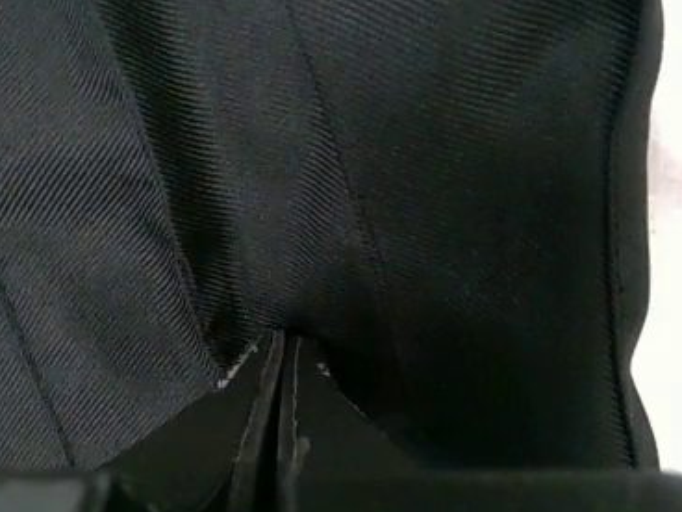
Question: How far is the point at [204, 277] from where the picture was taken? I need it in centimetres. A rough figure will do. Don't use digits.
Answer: thirteen centimetres

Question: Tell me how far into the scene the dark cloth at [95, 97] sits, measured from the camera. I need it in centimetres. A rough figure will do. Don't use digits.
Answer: thirteen centimetres

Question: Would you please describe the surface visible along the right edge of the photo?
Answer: It is a pale, whitish surface, with a faint pinkish-brown patch.

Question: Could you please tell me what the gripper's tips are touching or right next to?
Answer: The black fabric

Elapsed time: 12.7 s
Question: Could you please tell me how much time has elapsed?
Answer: The elapsed time is 12.7 seconds.

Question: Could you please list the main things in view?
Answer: Black ribbed fabric, dark gripper, pale surface

